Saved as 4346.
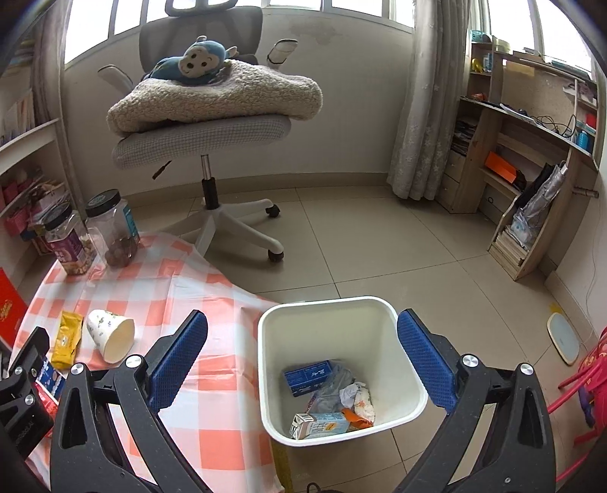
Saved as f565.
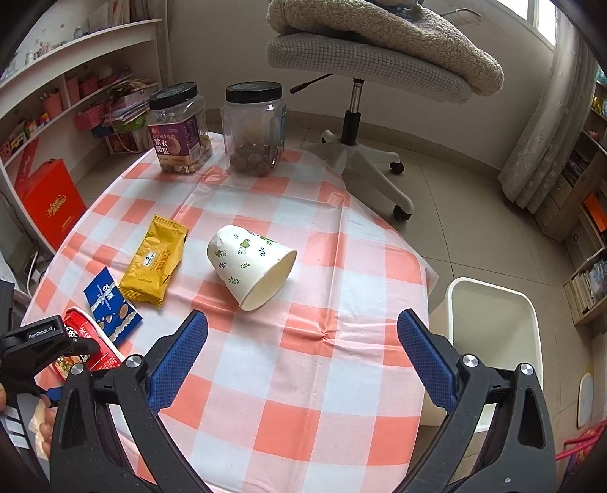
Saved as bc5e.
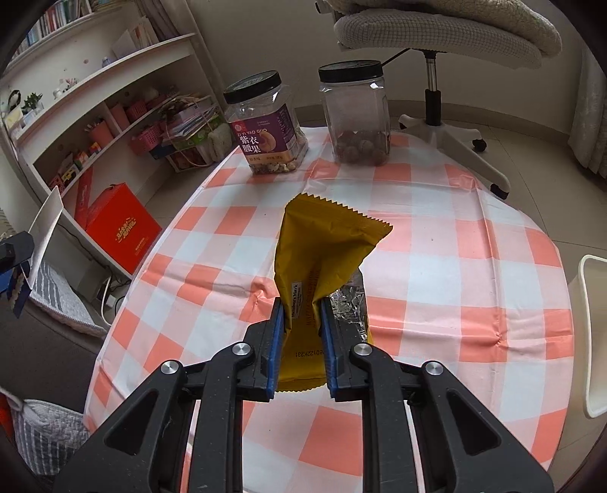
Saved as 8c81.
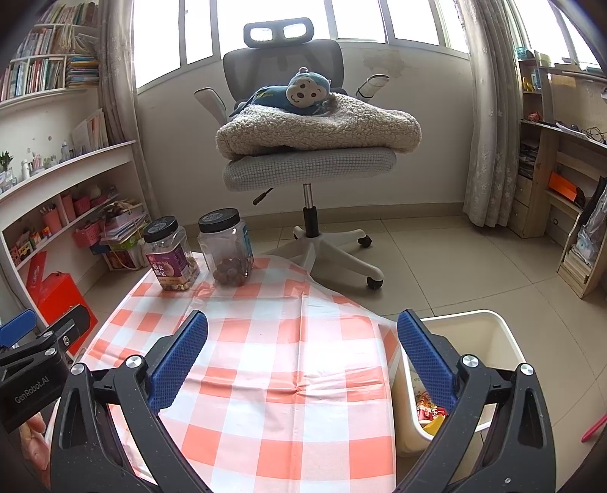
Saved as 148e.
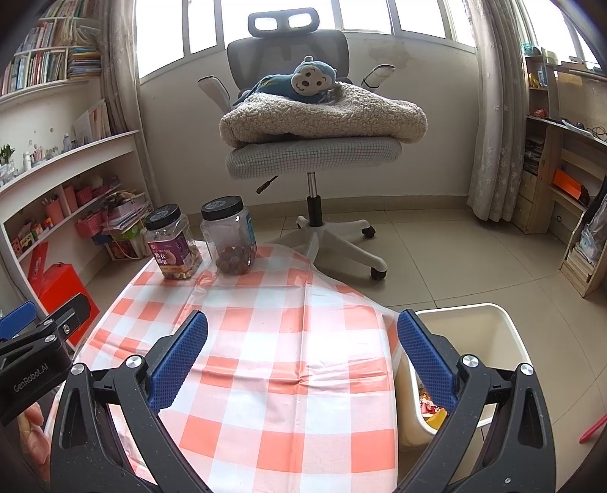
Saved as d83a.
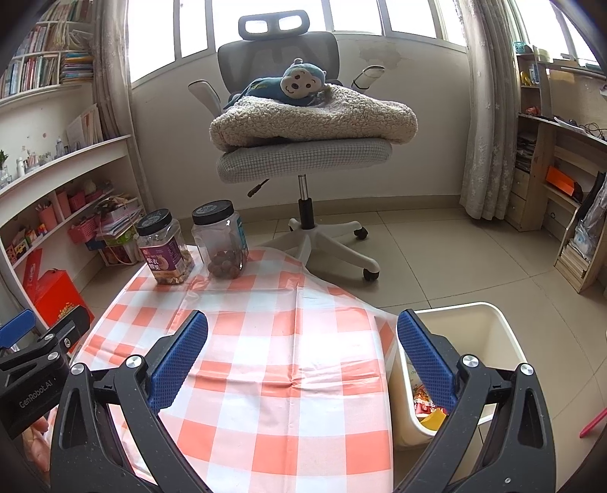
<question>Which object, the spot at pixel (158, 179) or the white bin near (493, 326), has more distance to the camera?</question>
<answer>Looks like the spot at pixel (158, 179).</answer>
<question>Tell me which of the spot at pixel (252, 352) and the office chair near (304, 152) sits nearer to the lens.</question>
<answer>That's the spot at pixel (252, 352).</answer>
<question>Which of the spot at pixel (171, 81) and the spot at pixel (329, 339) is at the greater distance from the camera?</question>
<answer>The spot at pixel (171, 81) is the more distant one.</answer>
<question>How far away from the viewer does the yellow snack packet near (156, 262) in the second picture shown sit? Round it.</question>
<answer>Its depth is about 27 centimeters.</answer>
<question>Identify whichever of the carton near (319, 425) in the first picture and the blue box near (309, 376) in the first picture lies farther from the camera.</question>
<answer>The blue box, I'd say.</answer>
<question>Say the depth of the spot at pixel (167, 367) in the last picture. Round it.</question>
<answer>7 centimeters from the camera.</answer>
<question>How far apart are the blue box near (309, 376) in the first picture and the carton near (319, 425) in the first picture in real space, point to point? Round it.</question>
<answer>I'd say 13 centimeters.</answer>
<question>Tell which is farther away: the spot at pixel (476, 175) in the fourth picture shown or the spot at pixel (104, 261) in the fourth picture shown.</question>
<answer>I'd go with the spot at pixel (104, 261) in the fourth picture shown.</answer>
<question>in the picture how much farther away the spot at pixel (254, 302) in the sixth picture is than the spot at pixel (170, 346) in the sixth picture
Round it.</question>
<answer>Around 37 centimeters deeper.</answer>
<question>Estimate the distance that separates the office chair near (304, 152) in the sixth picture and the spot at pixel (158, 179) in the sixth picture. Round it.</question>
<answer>Estimated: 121 centimeters.</answer>
